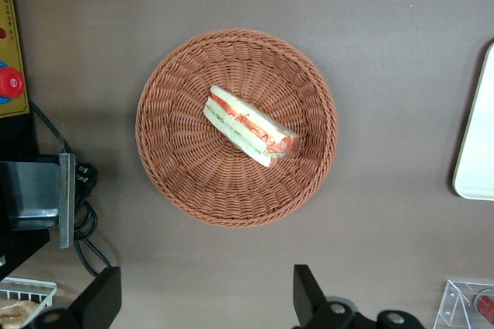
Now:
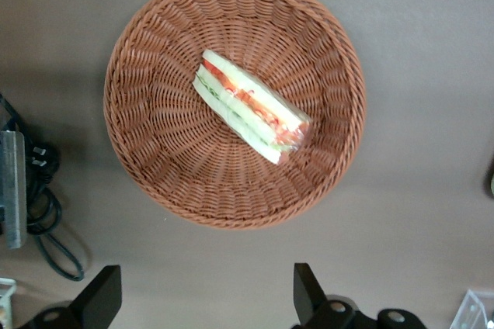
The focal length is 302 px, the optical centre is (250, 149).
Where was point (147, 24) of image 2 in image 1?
[169, 69]
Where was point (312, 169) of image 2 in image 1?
[301, 175]
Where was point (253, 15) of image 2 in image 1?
[247, 58]
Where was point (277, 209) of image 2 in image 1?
[274, 209]
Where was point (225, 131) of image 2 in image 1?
[230, 148]
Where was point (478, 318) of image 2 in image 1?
[457, 304]
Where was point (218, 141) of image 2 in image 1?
[224, 156]
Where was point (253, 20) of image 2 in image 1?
[248, 61]
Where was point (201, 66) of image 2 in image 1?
[209, 98]
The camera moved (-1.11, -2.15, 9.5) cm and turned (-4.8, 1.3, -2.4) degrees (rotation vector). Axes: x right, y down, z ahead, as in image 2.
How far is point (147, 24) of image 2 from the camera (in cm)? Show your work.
In image 1: (169, 69)
Lens distortion: small
With the camera's turn undone = (169, 69) rotated by (4.8, -1.3, 2.4) degrees = (163, 37)
Parallax in x = 163 - 147 = 16 px
Pixels from centre = 163 - 250 = -87 px
Depth = (focal length * move right - pixels from centre * move ahead) / parallax = (302 * (-1.11) - (-87) * 9.5) / 16 = (-335.22 - (-826.5)) / 16 = 491.28 / 16 = 30.7 cm
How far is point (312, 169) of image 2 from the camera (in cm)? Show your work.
In image 1: (301, 175)
Lens distortion: small
With the camera's turn undone = (301, 175) rotated by (4.8, -1.3, 2.4) degrees = (293, 152)
Parallax in x = 293 - 312 = -19 px
Pixels from centre = 293 - 250 = 43 px
Depth = (focal length * move right - pixels from centre * move ahead) / parallax = (302 * (-1.11) - 43 * 9.5) / (-19) = (-335.22 - 408.5) / (-19) = -743.72 / (-19) = 39.1 cm
